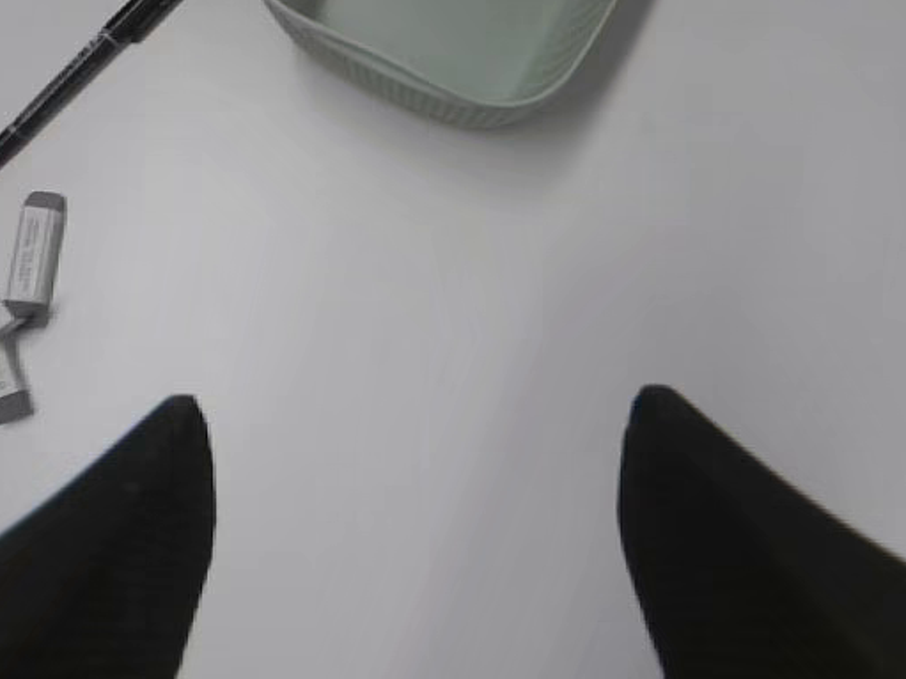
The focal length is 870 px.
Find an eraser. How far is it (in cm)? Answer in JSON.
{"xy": [45, 208], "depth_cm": 40.5}
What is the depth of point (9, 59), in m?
0.417
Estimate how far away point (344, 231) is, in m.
0.425
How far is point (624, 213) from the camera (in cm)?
43.7
